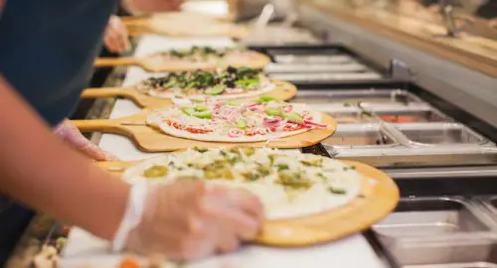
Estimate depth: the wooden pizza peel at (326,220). Approx. 122.6cm
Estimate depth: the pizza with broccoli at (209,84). Approx. 198.1cm
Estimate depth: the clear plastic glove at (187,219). Approx. 112.2cm
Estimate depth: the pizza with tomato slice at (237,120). Approx. 165.9cm
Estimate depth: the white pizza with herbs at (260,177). Approx. 133.5cm
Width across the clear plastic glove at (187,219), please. Approx. 8.8cm
